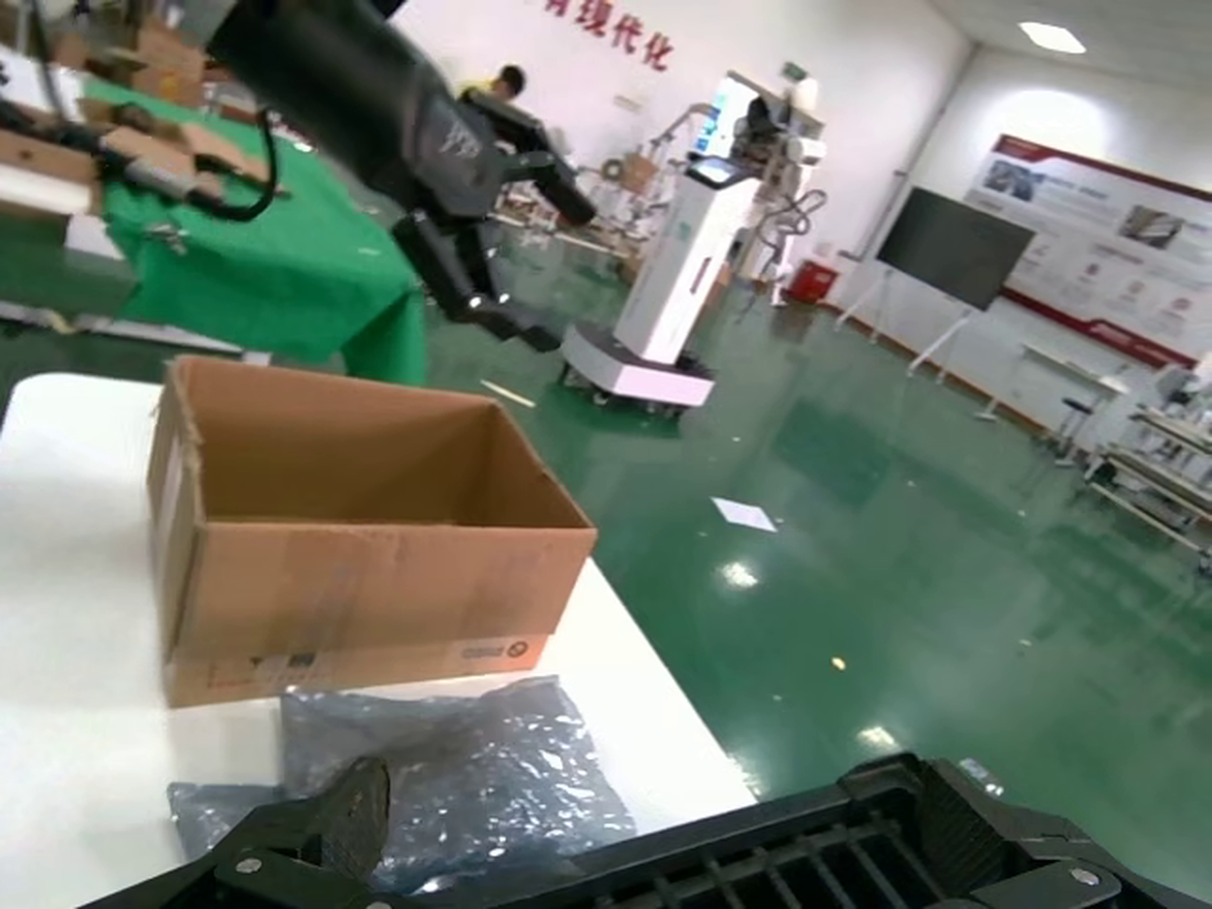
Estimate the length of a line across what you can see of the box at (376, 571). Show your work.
Real span ≈ 28.5 cm
Opposite edges: (359, 382), (387, 682)
Apparent span = √((387 - 359)² + (682 - 382)²) = 301 px
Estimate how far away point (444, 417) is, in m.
0.782
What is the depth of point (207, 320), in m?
1.429
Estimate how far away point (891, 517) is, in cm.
368.9
